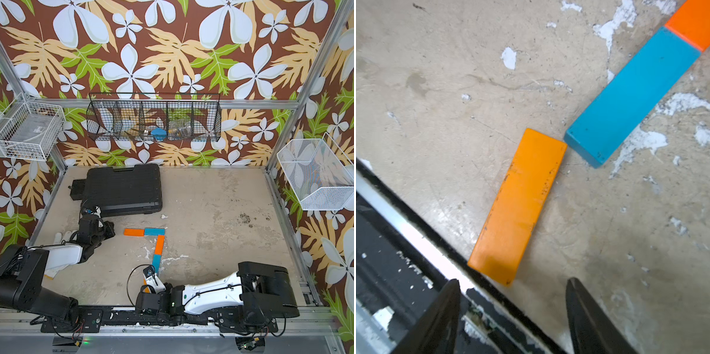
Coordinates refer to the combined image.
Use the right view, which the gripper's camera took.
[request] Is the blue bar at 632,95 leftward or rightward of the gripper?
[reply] That's right.
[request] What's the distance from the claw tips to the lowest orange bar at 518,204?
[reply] I'd put it at 0.043 metres.
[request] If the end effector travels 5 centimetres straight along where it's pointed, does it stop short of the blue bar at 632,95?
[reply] yep
